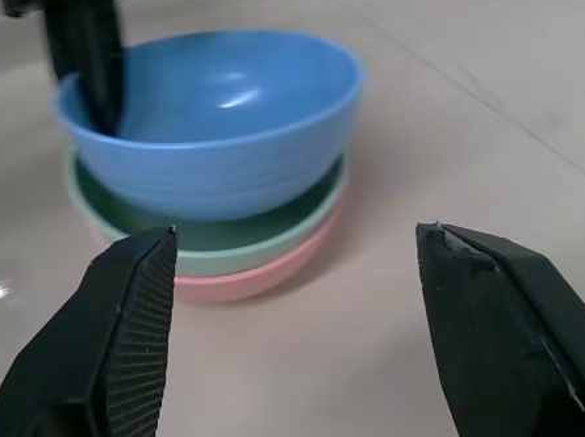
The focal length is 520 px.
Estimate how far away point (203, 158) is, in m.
0.188
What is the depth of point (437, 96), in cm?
35.9
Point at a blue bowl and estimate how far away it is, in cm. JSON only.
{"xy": [238, 118], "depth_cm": 28.0}
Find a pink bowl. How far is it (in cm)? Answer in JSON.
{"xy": [253, 282], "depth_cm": 22.6}
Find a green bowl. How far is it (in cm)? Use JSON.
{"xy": [214, 249], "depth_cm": 22.6}
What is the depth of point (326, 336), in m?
0.252
